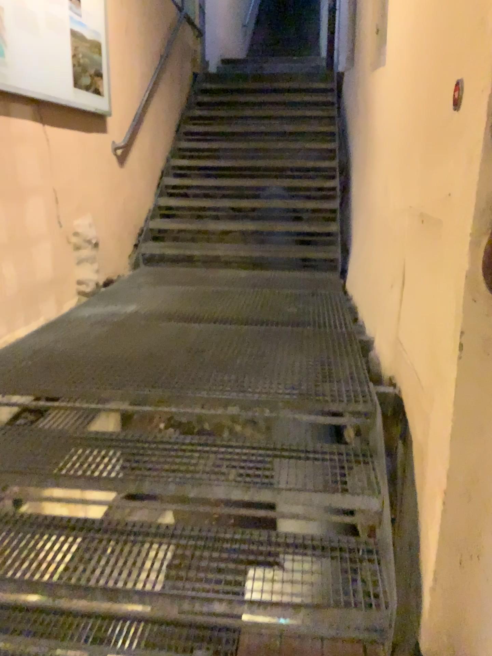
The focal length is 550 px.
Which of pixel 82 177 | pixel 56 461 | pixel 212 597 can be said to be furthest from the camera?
pixel 82 177

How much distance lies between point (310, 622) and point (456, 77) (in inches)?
57.1

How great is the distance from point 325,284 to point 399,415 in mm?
2032

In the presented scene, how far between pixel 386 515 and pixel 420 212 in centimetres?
98

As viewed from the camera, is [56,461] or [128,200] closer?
[56,461]

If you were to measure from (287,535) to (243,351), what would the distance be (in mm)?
903

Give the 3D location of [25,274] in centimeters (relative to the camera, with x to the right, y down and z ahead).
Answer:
(-109, -23, 273)

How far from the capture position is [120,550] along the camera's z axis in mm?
1688

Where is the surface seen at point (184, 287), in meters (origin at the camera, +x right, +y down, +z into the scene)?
(-0.42, -0.23, 3.78)

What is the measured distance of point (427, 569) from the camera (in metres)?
1.46

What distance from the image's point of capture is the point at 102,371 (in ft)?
7.17

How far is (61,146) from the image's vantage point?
10.3 feet

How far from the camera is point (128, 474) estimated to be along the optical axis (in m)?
1.80

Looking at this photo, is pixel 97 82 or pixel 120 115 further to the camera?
pixel 120 115

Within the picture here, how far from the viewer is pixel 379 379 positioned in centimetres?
234

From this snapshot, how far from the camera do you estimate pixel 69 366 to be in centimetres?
224

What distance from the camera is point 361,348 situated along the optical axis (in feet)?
8.38

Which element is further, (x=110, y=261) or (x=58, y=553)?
(x=110, y=261)

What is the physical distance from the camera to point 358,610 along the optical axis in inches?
59.9

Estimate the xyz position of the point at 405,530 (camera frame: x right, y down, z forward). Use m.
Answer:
(0.51, 0.67, 1.76)

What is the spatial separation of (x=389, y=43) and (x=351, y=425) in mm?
1948

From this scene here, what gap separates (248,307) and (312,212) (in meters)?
1.69

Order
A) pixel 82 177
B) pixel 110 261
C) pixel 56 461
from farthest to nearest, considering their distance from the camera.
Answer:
pixel 110 261 > pixel 82 177 > pixel 56 461
